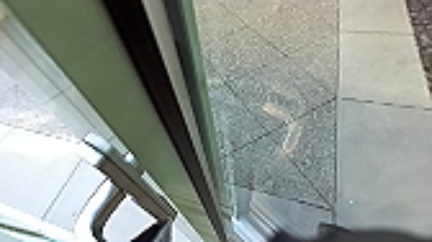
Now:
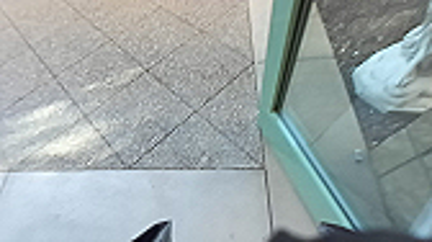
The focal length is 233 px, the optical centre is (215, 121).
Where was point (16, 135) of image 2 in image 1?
hidden
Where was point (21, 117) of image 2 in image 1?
hidden
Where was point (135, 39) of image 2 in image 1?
[219, 52]
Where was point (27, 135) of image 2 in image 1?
hidden
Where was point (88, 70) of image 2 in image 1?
hidden
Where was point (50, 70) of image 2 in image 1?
hidden
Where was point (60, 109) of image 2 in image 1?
hidden
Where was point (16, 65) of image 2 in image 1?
hidden
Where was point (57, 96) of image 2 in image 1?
hidden
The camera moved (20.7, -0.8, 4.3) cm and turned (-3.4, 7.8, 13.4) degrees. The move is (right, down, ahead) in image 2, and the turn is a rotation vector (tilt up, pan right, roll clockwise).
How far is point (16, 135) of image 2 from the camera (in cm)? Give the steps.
In image 1: hidden, so can't triangulate
Estimated depth ≈ 114.8 cm
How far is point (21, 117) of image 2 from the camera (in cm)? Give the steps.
In image 1: hidden, so can't triangulate
Estimated depth ≈ 120.2 cm
